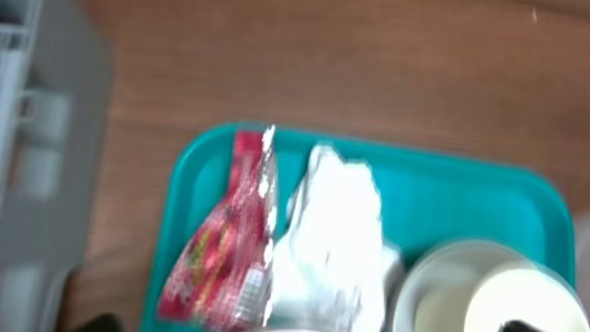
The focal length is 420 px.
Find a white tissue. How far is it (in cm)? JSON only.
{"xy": [324, 245], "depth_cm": 27.7}
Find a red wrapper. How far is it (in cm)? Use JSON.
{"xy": [227, 231], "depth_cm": 27.8}
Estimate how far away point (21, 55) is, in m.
0.194
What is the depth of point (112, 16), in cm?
31.3
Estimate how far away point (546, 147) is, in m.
0.354
